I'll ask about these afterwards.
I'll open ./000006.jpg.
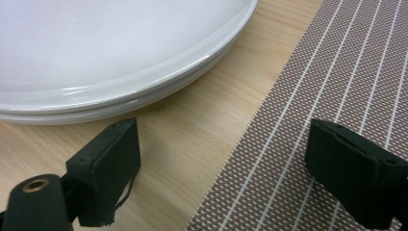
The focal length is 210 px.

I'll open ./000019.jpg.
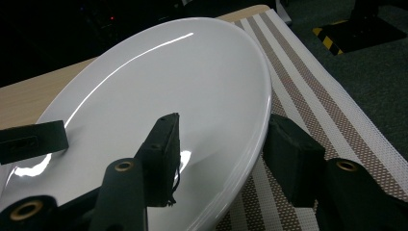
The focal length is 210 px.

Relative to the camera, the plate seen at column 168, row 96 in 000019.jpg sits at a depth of 0.18 metres.
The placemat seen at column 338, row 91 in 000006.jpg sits 0.12 metres from the camera.
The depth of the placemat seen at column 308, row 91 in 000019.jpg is 0.22 metres.
